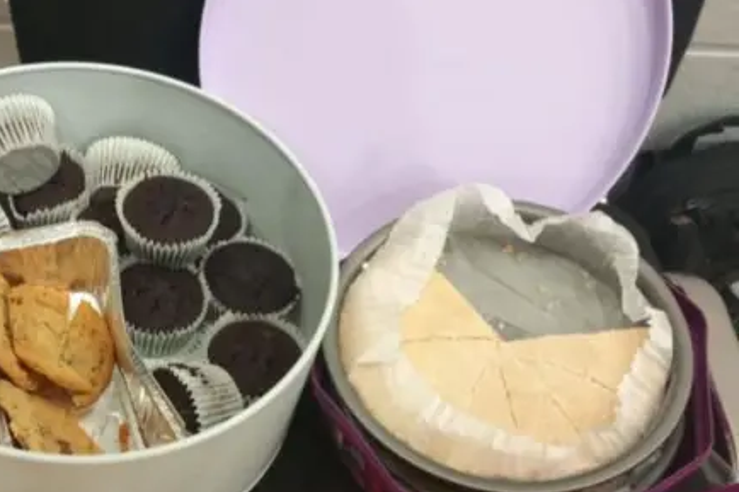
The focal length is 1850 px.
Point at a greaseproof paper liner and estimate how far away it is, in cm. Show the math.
Position in the image: (516, 319)
Edge pixels: (343, 302), (670, 349)
Apparent size = √((670 − 343)² + (349 − 302)²) = 330 px
Physical size ≈ 20.2 cm
Distance from the camera = focal length × physical size ÷ apparent size = 1850 × 20.2 ÷ 330 = 113.2 cm
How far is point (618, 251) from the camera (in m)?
1.153
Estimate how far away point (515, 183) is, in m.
1.272
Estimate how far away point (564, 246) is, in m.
1.184
